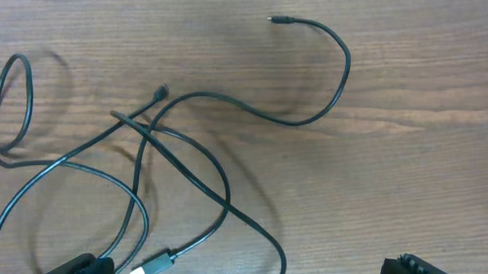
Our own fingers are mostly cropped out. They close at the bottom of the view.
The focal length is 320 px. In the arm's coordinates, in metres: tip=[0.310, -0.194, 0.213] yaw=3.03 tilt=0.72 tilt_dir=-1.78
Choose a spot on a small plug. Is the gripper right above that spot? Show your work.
Small plug: pixel (159, 262)
Going straight down, the gripper lands at: (229, 254)
Error right in the picture ~ -0.065 m
Error up in the picture ~ -0.008 m
Picture right, in the arm's axes = (cos(yaw), sin(yaw)) = (cos(3.03), sin(3.03)) = (-0.994, 0.111)
Picture up, in the arm's axes = (-sin(yaw), cos(yaw)) = (-0.111, -0.994)
Move = error right * picture right + error up * picture up = -0.065 * (-0.994, 0.111) + (-0.008) * (-0.111, -0.994) = (0.065, 0.001) m
New position = tip + move = (0.310, -0.194) + (0.065, 0.001) = (0.375, -0.193) m
Length of the move = sqrt(0.065**2 + 0.001**2) = 0.065 m
Lined up (within 0.02 m)? 0.065 >= 0.02, so no
